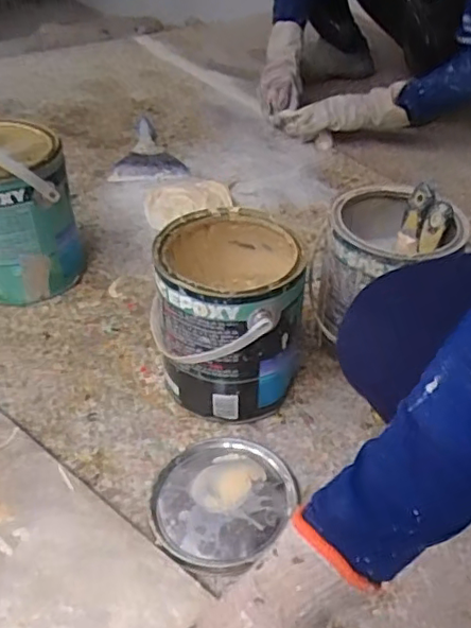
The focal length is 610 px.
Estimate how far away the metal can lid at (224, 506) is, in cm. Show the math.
Opposite edges: (149, 504), (298, 504)
Physical size ≈ 15.4 cm
Size in pixels = 298 − 149 = 149 px
Distance = focal length × physical size ÷ size in pixels = 610 × 15.4 ÷ 149 = 63.0 cm
